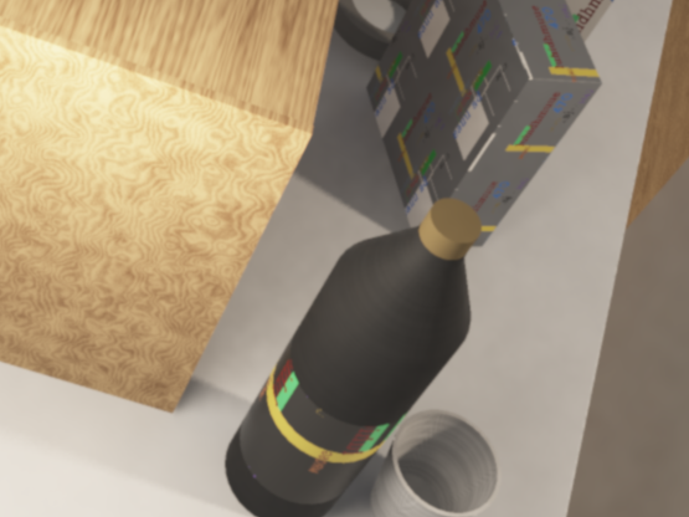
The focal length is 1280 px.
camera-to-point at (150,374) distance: 34.8 inches
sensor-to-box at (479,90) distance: 39.2 inches
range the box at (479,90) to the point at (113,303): 13.6 inches
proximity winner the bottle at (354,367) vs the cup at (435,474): the bottle
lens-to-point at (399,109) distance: 44.2 inches
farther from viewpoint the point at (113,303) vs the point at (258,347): the point at (258,347)
